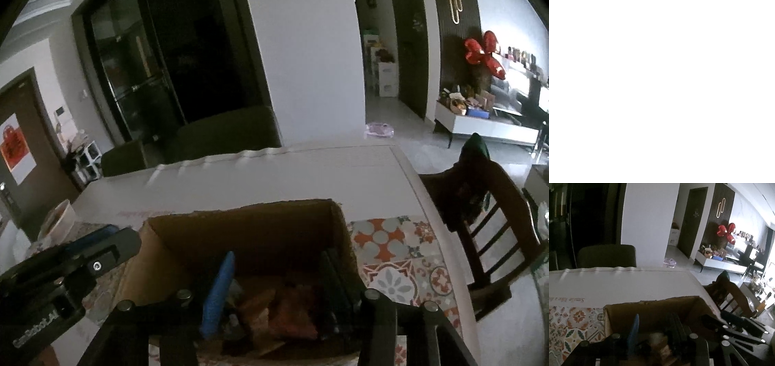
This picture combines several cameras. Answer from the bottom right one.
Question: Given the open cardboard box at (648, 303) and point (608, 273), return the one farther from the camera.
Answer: Point (608, 273).

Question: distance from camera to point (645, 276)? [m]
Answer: 0.556 m.

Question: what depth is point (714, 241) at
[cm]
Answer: 238.6 cm.

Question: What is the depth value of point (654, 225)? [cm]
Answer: 121.2 cm.

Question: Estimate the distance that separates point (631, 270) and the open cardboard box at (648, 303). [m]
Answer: 0.402 m.

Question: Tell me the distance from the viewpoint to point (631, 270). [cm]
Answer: 58.2 cm.

